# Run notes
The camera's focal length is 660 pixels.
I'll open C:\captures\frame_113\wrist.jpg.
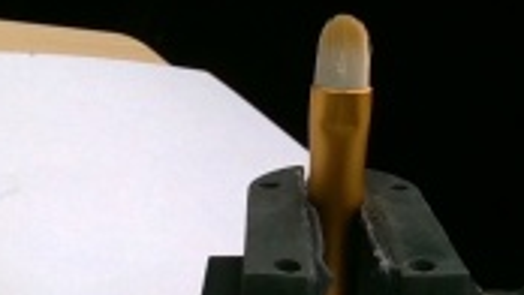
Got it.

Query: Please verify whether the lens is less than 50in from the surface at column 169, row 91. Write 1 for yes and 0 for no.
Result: 1
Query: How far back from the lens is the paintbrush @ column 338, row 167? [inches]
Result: 3.9
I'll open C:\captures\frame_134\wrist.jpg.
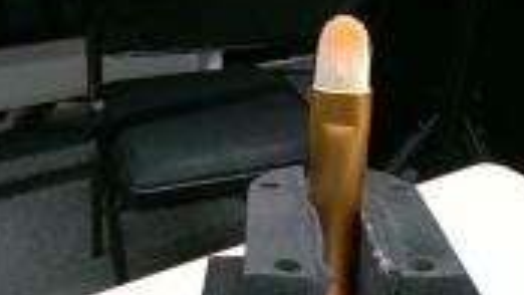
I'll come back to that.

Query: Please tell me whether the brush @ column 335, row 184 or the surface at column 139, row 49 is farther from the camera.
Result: surface at column 139, row 49
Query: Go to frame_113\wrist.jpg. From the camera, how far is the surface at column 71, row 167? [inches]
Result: 14.9
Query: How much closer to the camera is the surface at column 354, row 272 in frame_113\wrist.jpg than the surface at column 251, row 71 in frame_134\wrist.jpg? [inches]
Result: 50.3
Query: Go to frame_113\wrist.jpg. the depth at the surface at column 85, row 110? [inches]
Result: 17.5
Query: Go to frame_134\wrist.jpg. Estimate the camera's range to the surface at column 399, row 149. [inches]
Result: 60.7
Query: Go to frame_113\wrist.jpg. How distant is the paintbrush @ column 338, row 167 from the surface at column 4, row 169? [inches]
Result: 11.3
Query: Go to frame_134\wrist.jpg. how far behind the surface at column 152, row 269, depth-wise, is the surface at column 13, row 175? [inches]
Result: 14.9
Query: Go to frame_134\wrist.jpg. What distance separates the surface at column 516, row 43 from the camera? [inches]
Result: 52.8
